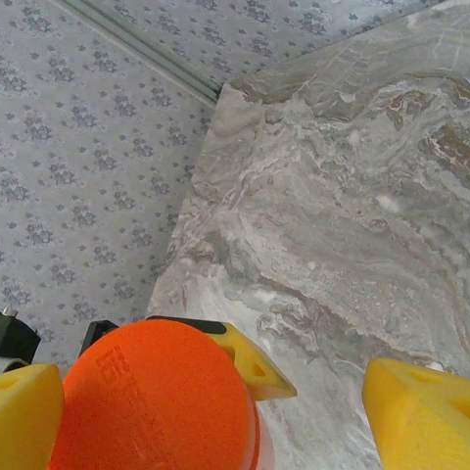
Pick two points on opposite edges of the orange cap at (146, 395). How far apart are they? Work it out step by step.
Physical size ≈ 4.7 cm
Opposite edges: (65, 395), (251, 395)
Size in pixels = 251 - 65 = 186 px
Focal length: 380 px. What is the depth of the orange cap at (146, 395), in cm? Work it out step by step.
Distance = focal length · physical size / size in pixels = 380 · 4.7 / 186 = 9.6 cm
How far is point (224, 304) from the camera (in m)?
0.579
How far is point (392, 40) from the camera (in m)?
0.488
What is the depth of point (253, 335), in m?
0.514
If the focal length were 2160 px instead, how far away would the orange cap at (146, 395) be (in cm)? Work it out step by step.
Distance = focal length · physical size / size in pixels = 2160 · 4.7 / 186 = 54.6 cm
